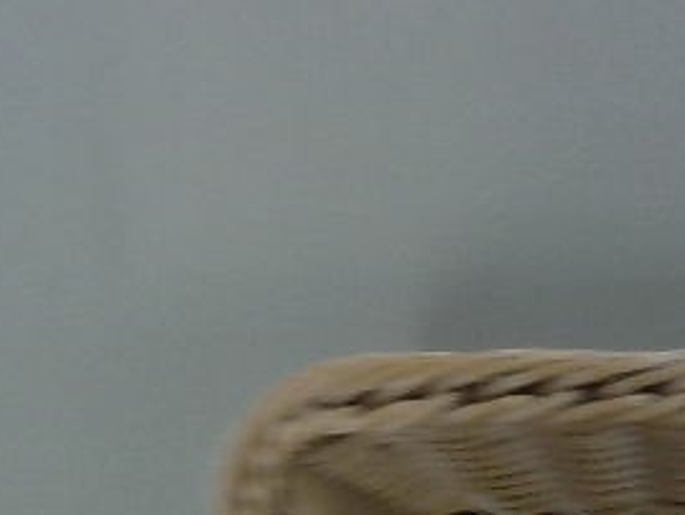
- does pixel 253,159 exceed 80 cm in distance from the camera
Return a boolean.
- false
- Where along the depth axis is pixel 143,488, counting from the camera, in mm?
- 314 mm
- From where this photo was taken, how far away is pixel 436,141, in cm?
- 32.5 cm
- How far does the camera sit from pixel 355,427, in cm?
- 25.0 cm
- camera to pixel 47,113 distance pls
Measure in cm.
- 33.6 cm
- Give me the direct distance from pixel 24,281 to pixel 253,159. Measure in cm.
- 7.3 cm
